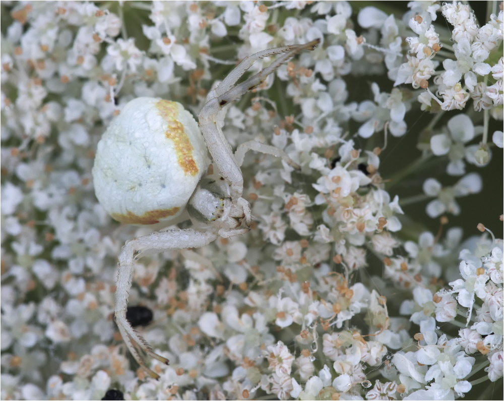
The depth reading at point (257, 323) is 47 millimeters.
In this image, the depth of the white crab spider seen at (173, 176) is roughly 45 millimeters.
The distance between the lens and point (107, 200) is 47 millimeters.
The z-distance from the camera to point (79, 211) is 54 millimeters.
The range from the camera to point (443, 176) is 50 millimeters.
